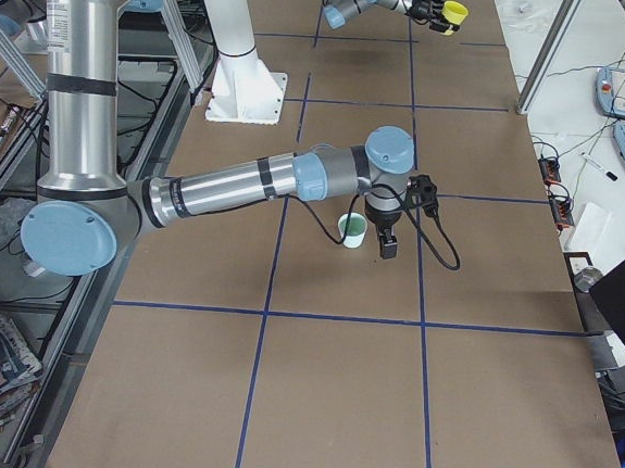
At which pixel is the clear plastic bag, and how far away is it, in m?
(525, 13), 1.953 m
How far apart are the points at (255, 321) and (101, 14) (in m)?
0.733
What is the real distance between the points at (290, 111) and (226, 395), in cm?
93.9
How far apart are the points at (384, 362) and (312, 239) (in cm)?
38.2
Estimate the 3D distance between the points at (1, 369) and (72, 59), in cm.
154.2
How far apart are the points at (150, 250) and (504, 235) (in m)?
1.006
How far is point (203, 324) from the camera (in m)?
1.008
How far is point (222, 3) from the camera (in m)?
1.127
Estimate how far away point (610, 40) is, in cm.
188.5
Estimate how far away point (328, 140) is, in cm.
136.7
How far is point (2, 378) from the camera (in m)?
1.479
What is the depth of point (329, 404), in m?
0.906
